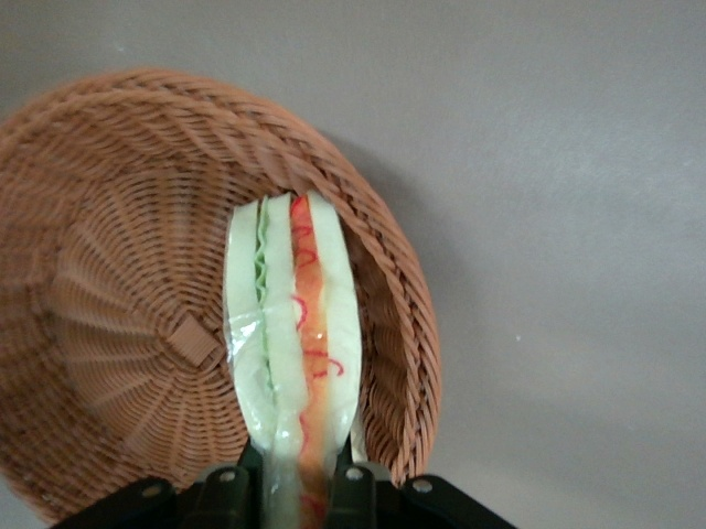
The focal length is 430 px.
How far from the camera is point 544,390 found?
241mm

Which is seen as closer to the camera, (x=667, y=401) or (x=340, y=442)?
(x=340, y=442)

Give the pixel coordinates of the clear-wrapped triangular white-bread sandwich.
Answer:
(293, 332)

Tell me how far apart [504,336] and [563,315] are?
0.033 m

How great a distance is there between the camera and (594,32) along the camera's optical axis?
0.664ft

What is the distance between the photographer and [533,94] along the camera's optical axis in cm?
21.2

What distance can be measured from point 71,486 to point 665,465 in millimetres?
356

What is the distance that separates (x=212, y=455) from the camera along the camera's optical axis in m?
0.271

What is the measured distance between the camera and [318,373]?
137mm

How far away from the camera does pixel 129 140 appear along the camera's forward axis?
22.9 cm

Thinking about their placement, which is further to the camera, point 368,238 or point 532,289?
point 532,289

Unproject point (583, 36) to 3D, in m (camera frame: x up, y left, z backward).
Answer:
(0.112, -0.109, -0.203)

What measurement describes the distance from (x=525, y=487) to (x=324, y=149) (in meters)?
0.228

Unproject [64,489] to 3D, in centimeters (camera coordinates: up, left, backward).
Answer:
(-13.8, 18.3, -26.8)

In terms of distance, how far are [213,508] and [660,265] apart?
0.231 metres

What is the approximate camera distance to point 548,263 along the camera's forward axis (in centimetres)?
22.7

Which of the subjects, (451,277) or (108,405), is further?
(108,405)

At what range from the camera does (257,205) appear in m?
0.172
